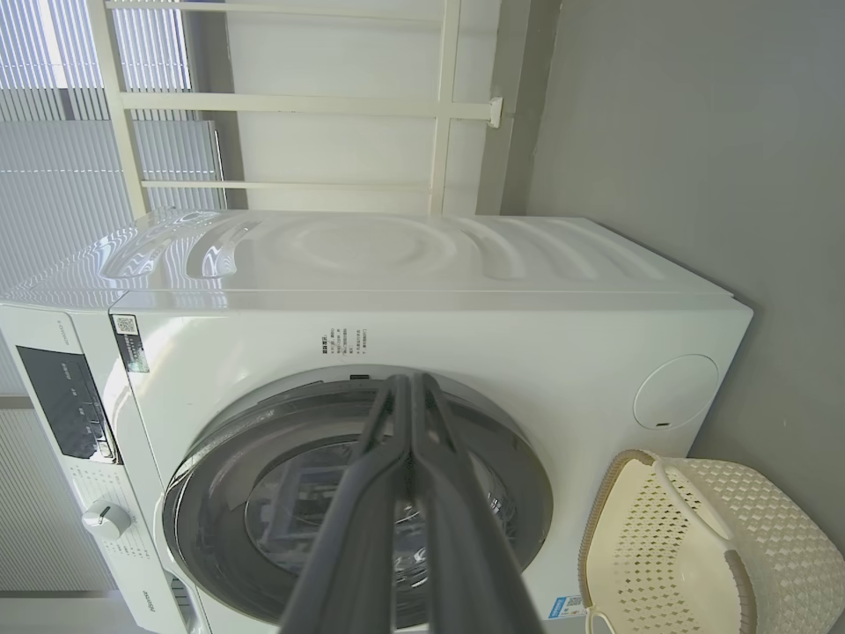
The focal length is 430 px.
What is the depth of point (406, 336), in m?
0.419
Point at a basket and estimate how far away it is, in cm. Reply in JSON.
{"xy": [696, 509], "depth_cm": 39.4}
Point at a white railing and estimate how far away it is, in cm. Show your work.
Position in the image: (125, 102)
Endpoints: (108, 109), (501, 104)
Span in pixels = √((501 - 108)² + (109 - 104)²) = 393 px
Real span ≈ 84.9 cm
Depth = focal length × real span / span in pixels = 430 × 84.9 / 393 = 92.9 cm
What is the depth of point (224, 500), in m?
0.474
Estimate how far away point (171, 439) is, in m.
0.459
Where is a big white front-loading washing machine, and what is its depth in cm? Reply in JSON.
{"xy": [210, 340], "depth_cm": 40.7}
